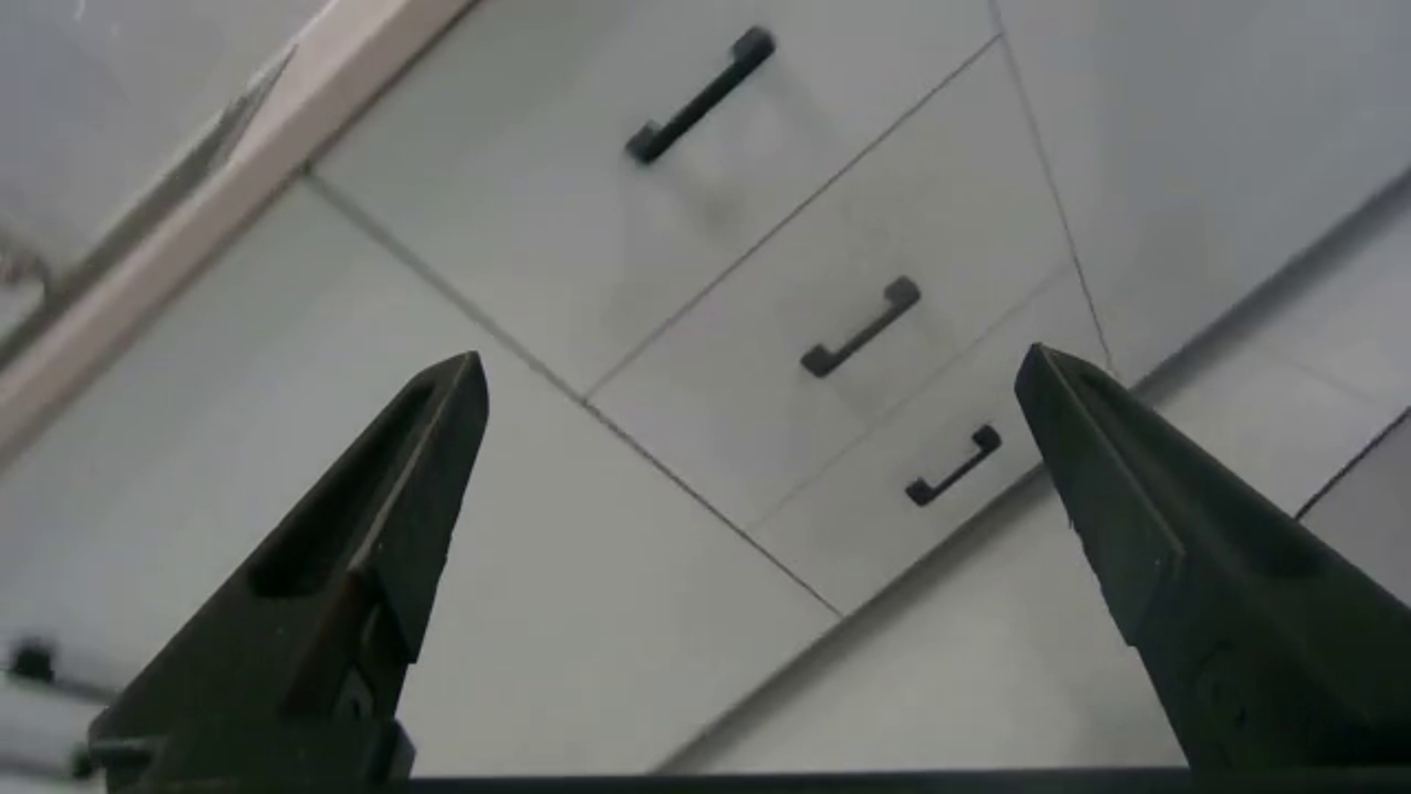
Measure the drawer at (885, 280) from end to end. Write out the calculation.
Actual span: about 36.5 cm
Edges: (671, 467), (1035, 150)
Apparent span = sqrt((1035 - 671)^2 + (467 - 150)^2) = 483 px
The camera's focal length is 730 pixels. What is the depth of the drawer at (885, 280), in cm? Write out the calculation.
Distance from the camera = focal length * actual span / apparent span = 730 * 36.5 / 483 = 55.2 cm
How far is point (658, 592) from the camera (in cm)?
65.1
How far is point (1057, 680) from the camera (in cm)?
74.1
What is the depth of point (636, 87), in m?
0.410
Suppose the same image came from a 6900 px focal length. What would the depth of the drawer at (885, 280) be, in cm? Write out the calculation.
Distance from the camera = focal length * actual span / apparent span = 6900 * 36.5 / 483 = 521.4 cm
